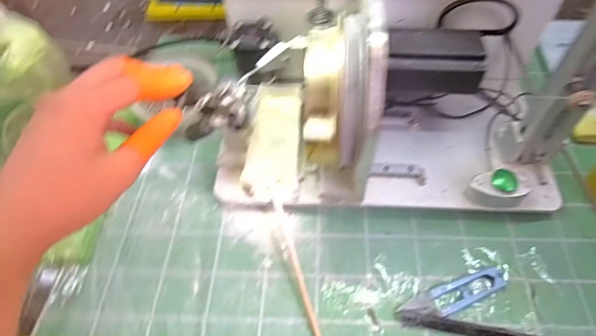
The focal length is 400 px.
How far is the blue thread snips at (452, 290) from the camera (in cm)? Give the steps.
Opposite edges: (396, 313), (505, 273)
True size ≈ 10.4 cm
Size in pixels = √((505 - 396)² + (313 - 273)²) = 116 px
Depth = focal length × true size / size in pixels = 400 × 10.4 / 116 = 35.9 cm
